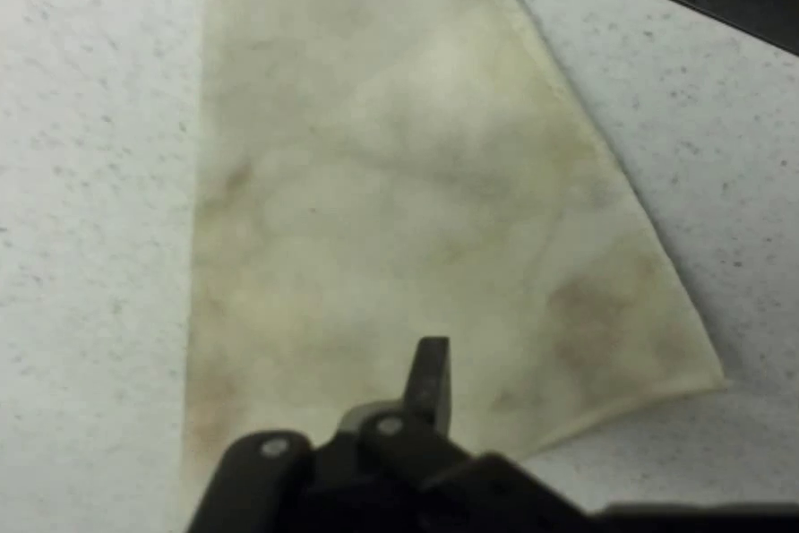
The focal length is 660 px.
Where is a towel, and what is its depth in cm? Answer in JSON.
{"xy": [387, 201], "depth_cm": 23.1}
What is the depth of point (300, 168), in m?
0.229
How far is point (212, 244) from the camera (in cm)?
24.2
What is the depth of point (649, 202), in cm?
22.5
